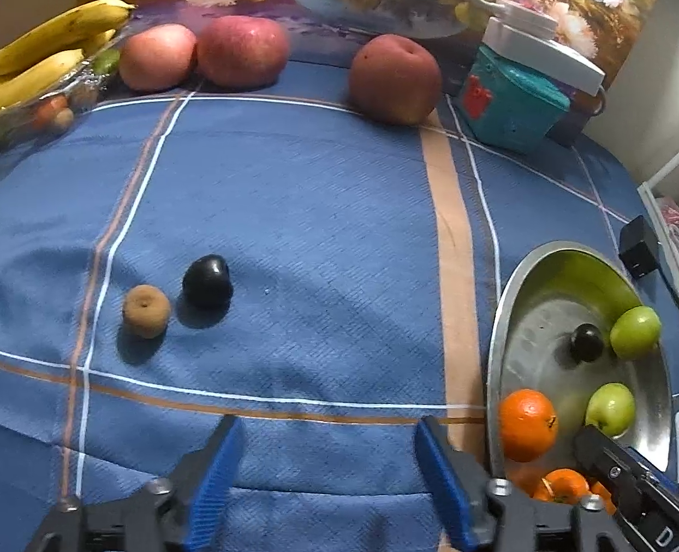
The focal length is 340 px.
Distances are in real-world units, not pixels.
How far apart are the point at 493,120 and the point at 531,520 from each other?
30.4cm

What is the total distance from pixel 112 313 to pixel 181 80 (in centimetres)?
21.9

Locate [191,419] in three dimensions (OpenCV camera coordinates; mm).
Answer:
(-70, 66, 136)

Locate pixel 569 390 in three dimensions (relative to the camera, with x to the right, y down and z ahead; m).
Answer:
(0.165, 0.073, 0.187)

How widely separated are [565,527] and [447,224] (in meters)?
0.188

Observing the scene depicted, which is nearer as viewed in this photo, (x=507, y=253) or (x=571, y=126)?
(x=507, y=253)

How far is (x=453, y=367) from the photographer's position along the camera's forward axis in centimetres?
17.3

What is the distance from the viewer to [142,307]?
13.7 centimetres

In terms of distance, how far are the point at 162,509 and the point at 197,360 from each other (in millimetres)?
98

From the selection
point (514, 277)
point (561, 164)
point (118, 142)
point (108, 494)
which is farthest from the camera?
point (561, 164)

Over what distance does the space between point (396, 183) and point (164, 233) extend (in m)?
0.152

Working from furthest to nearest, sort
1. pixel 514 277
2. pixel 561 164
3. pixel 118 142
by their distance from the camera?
1. pixel 561 164
2. pixel 118 142
3. pixel 514 277

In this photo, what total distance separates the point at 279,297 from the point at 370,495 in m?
0.111

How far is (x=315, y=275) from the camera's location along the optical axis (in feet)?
0.586

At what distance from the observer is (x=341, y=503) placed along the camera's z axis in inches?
5.18

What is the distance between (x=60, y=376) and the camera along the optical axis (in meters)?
0.127

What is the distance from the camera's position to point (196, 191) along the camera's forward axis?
193 mm

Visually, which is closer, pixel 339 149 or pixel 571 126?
pixel 339 149

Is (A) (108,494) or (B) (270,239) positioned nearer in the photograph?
(A) (108,494)

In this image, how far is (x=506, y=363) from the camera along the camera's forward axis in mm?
184

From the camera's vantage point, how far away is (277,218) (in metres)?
0.192

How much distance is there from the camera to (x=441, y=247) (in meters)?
0.204

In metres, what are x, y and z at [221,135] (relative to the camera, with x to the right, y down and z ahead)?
(-0.083, -0.105, 0.218)
